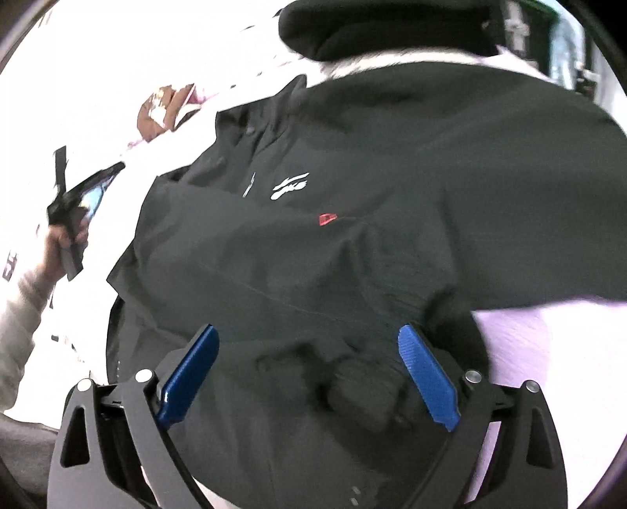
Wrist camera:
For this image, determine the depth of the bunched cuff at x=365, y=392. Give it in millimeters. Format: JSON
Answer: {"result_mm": 134}
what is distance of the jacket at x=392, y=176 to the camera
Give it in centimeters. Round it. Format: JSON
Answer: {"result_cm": 19}
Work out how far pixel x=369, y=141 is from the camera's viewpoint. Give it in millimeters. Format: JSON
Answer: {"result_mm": 223}
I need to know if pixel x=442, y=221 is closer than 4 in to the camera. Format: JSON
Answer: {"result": false}
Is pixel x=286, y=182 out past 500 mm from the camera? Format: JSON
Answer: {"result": false}
